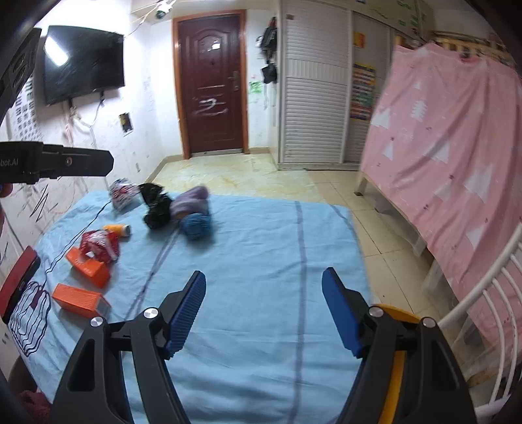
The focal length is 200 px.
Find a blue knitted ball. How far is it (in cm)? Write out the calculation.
Position in the image: (196, 225)
Opposite edges: (192, 213), (200, 238)
Size in the image = sqrt((200 - 192)^2 + (238 - 213)^2) = 26 px
True size: about 3.2 cm
Distance from the camera = focal length * true size / size in the image = 200 * 3.2 / 26 = 24.6 cm
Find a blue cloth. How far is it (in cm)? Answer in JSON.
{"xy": [263, 354], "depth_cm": 13.8}
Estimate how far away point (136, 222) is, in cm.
27.2
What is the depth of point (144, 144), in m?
1.82
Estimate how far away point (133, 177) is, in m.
1.62
